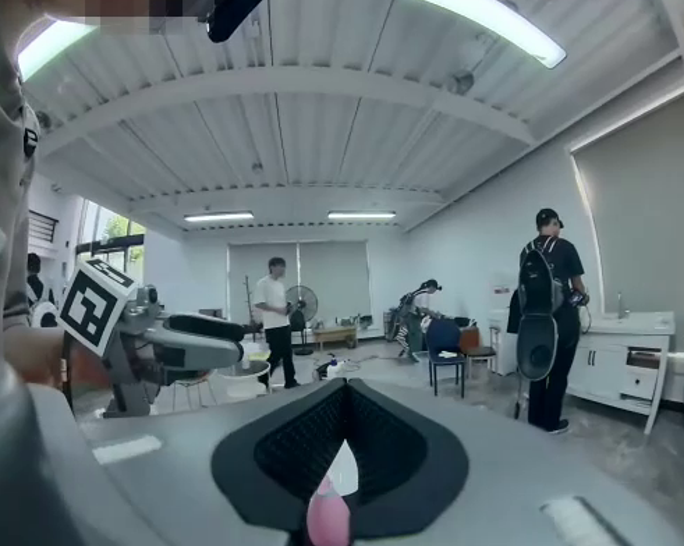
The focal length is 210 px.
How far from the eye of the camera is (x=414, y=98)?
1.33 m

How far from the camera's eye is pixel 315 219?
4.62m

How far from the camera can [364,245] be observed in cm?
507.3

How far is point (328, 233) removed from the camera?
497.4 centimetres

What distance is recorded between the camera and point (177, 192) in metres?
2.73

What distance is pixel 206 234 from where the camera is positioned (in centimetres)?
458.6

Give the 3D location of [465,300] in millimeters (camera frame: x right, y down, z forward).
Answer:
(2082, 451, 3197)

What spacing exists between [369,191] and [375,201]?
23.7 centimetres

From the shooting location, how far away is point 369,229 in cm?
506.2

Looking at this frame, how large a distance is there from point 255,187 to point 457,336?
3.44 m

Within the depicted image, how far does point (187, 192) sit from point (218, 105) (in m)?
1.93

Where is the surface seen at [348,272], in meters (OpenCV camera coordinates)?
(0.164, -0.018, 4.999)

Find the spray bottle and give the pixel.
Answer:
(328, 517)

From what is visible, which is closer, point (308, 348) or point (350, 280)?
point (308, 348)

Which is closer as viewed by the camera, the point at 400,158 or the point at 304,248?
the point at 400,158

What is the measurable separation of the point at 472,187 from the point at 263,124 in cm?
284.3

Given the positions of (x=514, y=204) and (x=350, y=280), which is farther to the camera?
(x=350, y=280)

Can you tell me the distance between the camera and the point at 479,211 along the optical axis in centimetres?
278.1
